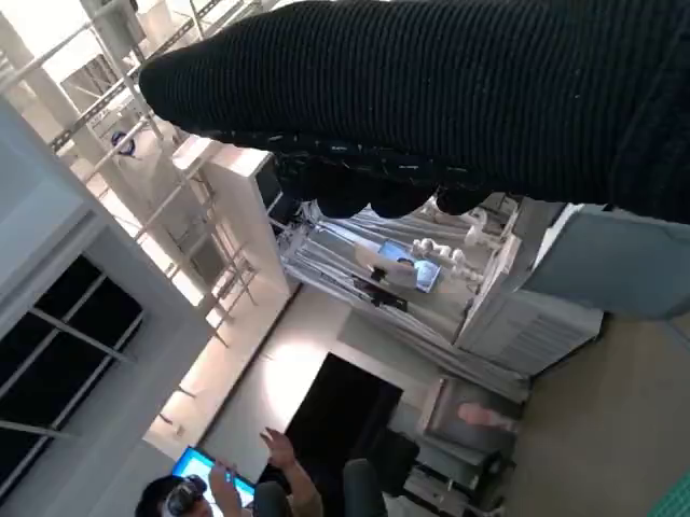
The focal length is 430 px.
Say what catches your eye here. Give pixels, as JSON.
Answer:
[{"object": "person", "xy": [283, 452]}]

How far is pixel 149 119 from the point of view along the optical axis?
106.41 inches

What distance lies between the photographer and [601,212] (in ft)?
3.227
